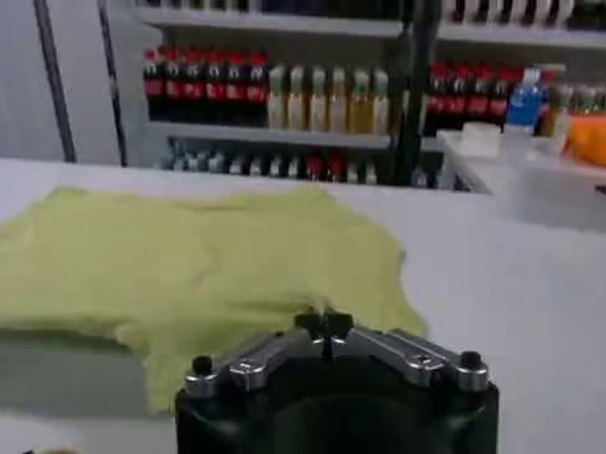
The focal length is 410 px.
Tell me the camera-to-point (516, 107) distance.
0.89 m

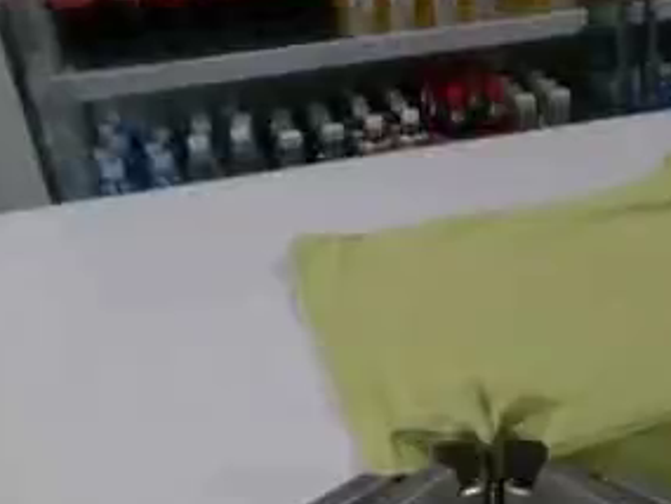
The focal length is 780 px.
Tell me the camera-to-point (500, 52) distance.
1.55 m

